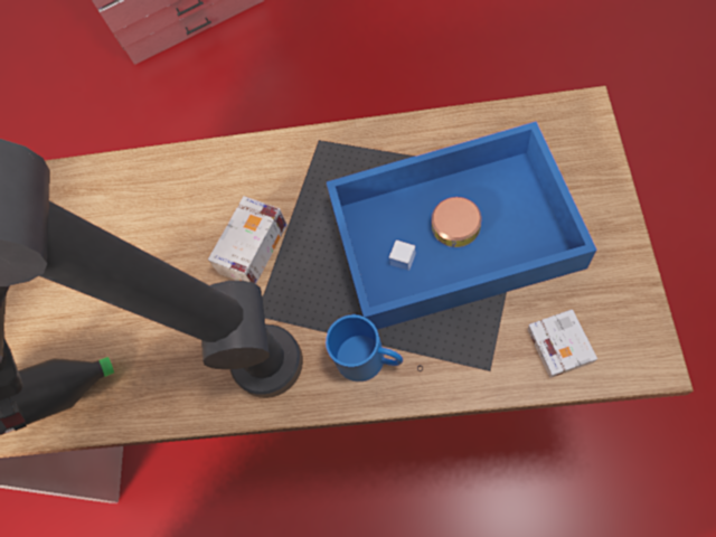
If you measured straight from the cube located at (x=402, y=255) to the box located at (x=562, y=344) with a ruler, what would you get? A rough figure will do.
A straight line from the cube located at (x=402, y=255) to the box located at (x=562, y=344) would be 29 cm long.

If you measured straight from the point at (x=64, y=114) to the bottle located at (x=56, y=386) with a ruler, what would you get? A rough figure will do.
A straight line from the point at (x=64, y=114) to the bottle located at (x=56, y=386) would be 174 cm long.

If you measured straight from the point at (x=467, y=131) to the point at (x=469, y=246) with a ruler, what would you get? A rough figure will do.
A straight line from the point at (x=467, y=131) to the point at (x=469, y=246) would be 24 cm long.

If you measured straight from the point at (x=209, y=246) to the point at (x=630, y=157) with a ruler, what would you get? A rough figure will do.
A straight line from the point at (x=209, y=246) to the point at (x=630, y=157) would be 148 cm long.

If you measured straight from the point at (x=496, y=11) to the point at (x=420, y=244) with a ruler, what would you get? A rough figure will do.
A straight line from the point at (x=496, y=11) to the point at (x=420, y=244) would be 159 cm long.

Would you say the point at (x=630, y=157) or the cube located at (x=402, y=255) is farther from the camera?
Between the point at (x=630, y=157) and the cube located at (x=402, y=255), the one lying at greater depth is the point at (x=630, y=157).

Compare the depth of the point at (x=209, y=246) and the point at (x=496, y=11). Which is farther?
Comparing the point at (x=496, y=11) and the point at (x=209, y=246), the more distant object is the point at (x=496, y=11).

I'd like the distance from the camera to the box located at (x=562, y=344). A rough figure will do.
The box located at (x=562, y=344) is at a depth of 99 cm.

